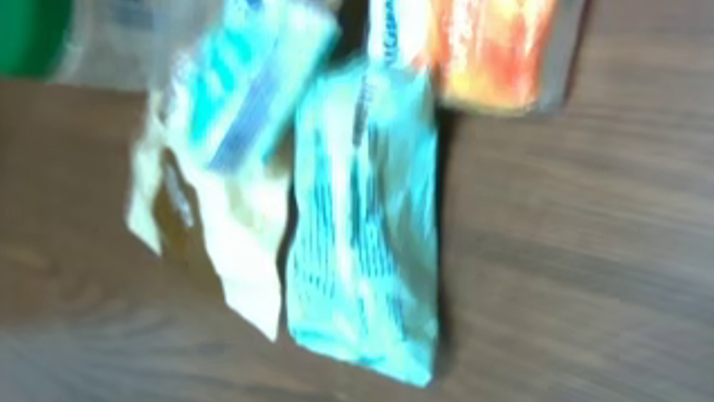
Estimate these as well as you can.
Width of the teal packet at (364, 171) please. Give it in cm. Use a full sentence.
The true width of the teal packet at (364, 171) is 5.4 centimeters.
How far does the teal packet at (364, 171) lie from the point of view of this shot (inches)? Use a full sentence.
The teal packet at (364, 171) has a depth from the camera of 10.4 inches.
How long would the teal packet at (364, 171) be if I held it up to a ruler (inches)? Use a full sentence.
The real-world length of the teal packet at (364, 171) comes to approximately 4.6 inches.
